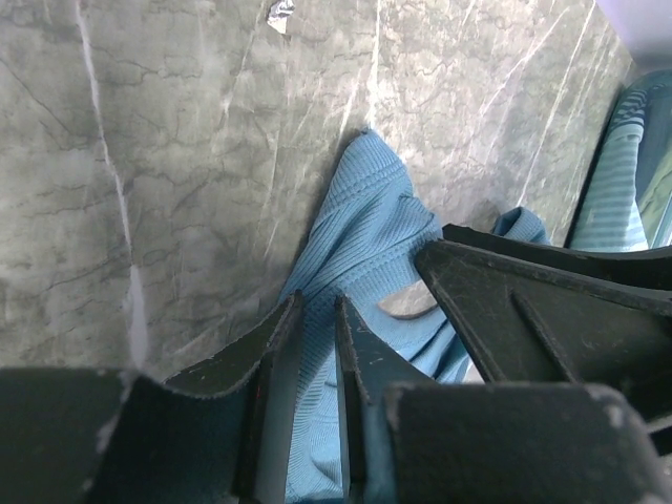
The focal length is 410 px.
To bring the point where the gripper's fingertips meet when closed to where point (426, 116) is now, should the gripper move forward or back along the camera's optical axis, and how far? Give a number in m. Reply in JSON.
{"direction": "forward", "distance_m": 0.039}

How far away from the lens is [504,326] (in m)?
0.140

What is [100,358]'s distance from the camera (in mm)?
113

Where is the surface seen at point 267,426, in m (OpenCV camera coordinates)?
(-0.012, 0.032, 0.075)

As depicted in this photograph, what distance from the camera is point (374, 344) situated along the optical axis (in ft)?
0.314

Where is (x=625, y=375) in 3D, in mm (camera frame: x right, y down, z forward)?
(91, 38, 127)

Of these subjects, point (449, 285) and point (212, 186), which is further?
point (449, 285)

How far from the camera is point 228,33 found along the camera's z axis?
0.111 meters

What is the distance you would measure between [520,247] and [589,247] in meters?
0.293

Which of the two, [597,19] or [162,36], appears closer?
[162,36]

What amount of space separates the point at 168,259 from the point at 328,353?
0.241 ft

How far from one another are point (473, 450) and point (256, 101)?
11.7cm

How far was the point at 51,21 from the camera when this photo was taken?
0.084 metres

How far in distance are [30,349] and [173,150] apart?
0.200 ft

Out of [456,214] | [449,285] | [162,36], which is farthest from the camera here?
[456,214]

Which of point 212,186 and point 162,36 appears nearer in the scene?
point 162,36

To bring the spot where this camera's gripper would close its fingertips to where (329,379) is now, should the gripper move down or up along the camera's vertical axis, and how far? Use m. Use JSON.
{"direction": "down", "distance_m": 0.038}

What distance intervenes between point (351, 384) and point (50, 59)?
9.1 cm

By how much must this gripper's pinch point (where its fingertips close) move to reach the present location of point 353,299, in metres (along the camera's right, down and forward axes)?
(0.013, -0.001, 0.005)

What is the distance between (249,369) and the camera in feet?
0.261

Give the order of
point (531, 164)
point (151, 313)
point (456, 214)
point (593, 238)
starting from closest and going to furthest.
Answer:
point (151, 313) < point (456, 214) < point (531, 164) < point (593, 238)

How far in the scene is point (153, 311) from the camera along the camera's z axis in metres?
0.121

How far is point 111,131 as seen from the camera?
98 millimetres

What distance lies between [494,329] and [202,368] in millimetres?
101

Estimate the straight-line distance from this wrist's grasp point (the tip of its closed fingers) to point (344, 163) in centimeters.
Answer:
5.2

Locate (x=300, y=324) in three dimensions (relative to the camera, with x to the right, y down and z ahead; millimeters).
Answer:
(-11, 23, 134)

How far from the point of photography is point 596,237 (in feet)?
1.338
